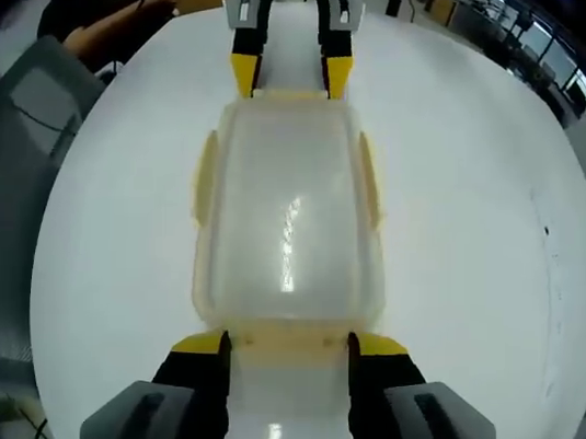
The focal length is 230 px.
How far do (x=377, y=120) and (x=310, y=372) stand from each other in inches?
7.77

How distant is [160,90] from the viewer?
19.7cm

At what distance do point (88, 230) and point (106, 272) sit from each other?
4.7cm

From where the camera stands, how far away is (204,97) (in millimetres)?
187

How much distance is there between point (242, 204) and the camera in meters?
0.14

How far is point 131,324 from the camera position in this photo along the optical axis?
4.51 inches

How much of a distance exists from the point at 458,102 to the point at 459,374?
11.60 inches

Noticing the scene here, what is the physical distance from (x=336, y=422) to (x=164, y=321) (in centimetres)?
12.4

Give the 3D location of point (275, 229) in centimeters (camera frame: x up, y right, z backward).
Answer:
(-0.6, -1.0, -13.7)

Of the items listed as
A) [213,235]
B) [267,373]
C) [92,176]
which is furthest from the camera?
[92,176]

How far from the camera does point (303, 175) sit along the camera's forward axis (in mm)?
149

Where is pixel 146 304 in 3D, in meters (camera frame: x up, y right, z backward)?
(-0.054, -0.095, -0.120)

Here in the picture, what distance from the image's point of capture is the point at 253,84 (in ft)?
0.53

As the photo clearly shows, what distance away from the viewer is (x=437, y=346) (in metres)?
0.12

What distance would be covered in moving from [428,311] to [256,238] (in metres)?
0.12

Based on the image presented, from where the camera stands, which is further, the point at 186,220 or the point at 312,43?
the point at 312,43

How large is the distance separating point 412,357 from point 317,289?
0.08 m

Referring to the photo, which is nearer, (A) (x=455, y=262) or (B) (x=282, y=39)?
(A) (x=455, y=262)

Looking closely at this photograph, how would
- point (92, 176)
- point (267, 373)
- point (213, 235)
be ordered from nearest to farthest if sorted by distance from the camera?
point (267, 373) < point (213, 235) < point (92, 176)

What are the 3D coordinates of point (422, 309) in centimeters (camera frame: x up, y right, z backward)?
(-5.7, 8.4, -12.5)

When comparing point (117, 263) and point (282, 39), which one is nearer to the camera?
point (117, 263)

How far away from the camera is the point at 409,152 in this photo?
0.17m

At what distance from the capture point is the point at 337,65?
0.15 metres
